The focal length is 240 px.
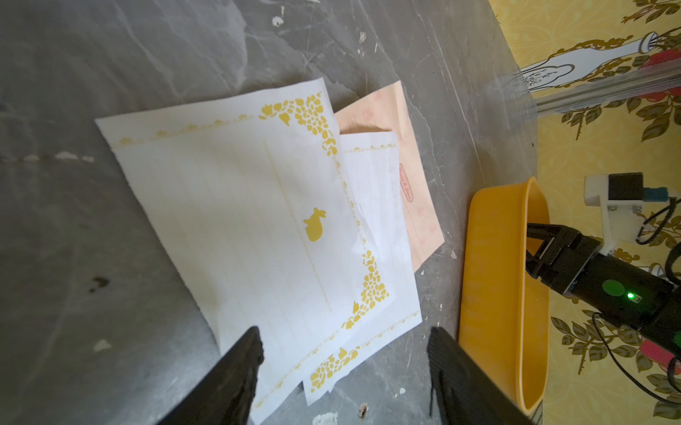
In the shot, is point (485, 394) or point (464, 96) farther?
point (464, 96)

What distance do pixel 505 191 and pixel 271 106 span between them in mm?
271

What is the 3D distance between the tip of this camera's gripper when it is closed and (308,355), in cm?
5.5

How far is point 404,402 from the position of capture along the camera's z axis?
0.208 metres

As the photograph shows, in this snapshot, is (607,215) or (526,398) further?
(526,398)

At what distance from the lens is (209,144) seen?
0.109 meters

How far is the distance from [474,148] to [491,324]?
21.0 cm

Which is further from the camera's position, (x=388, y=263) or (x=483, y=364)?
(x=483, y=364)

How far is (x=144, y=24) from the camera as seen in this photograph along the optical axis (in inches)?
3.75

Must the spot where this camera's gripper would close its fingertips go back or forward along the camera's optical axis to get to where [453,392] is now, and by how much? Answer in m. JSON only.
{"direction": "back", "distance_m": 0.017}

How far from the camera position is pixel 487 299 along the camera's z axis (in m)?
0.253

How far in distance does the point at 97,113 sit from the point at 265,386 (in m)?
0.132

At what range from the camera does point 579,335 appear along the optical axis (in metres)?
0.573

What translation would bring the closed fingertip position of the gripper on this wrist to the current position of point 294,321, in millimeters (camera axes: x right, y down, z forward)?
(-27, 10, 37)

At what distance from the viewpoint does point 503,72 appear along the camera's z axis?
0.441m

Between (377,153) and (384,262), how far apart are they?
2.87 inches

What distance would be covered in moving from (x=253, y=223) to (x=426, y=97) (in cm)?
21.3

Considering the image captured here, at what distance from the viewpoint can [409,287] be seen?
186mm

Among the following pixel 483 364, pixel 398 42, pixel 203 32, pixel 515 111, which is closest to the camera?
pixel 203 32

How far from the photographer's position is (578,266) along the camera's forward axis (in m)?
0.238

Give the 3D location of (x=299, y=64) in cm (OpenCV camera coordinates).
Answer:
(-2.6, -8.0, 14.4)

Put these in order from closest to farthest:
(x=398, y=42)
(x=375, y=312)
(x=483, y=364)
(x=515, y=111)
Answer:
(x=375, y=312) → (x=398, y=42) → (x=483, y=364) → (x=515, y=111)

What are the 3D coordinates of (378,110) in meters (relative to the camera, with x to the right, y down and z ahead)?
(0.026, -0.064, 0.171)

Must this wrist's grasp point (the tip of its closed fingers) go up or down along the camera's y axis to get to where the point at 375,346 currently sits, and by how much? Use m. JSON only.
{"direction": "down", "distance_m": 0.044}

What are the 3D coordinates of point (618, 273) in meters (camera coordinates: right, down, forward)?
(0.263, 0.060, 0.225)

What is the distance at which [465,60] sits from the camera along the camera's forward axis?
1.042ft

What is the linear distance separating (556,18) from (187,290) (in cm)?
69.7
